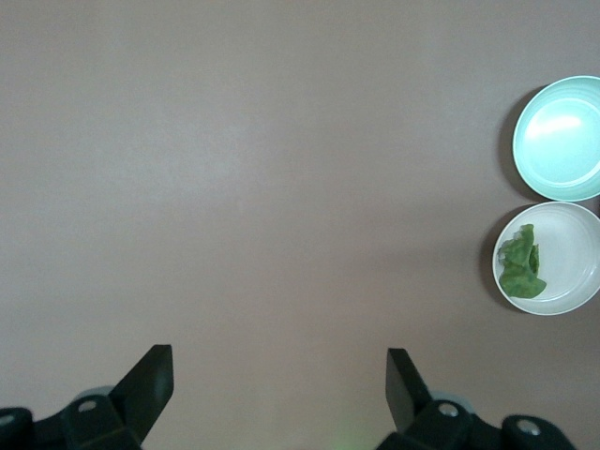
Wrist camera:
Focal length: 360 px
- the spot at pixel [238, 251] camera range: 64.5 centimetres
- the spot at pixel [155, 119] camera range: 61.5 centimetres
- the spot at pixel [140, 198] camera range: 63.5 centimetres
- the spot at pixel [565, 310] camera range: 62.4 centimetres
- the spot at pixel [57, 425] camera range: 10.3 centimetres
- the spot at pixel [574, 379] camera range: 66.3 centimetres
